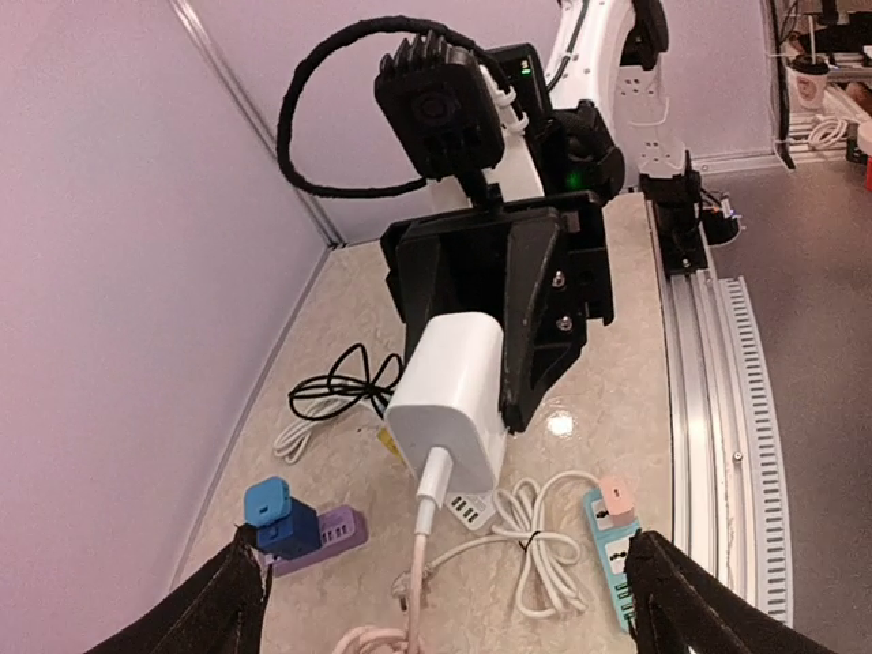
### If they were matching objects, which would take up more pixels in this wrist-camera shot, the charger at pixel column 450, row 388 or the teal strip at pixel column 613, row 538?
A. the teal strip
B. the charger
B

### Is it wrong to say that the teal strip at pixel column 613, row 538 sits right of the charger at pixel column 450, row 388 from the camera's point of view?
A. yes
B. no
B

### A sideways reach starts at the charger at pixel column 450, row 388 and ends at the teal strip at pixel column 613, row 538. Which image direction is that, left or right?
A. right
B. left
A

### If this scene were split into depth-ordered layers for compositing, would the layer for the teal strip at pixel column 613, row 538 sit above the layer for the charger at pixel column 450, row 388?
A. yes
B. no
B

